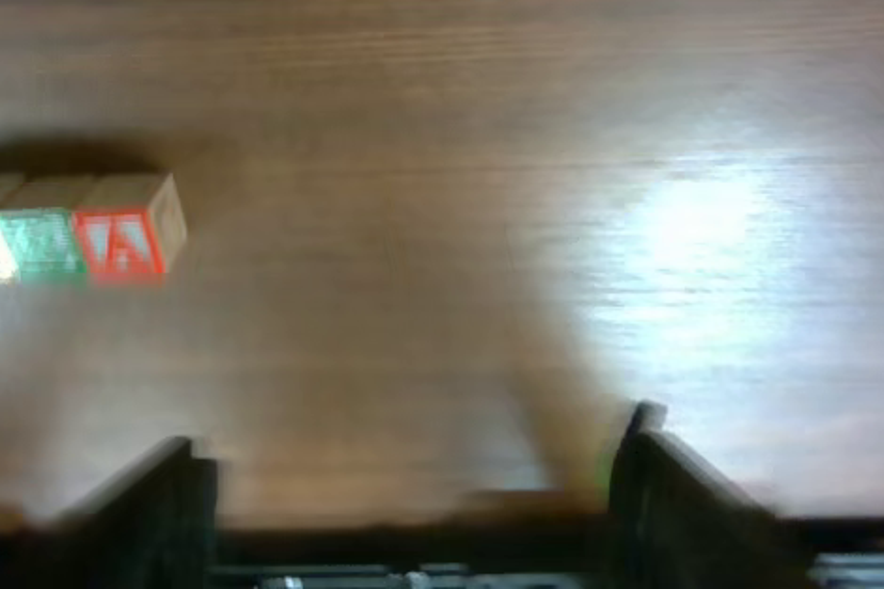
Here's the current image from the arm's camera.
estimated depth of the cube at (130, 230):
220mm
the cube at (130, 230) grasp width:
41mm
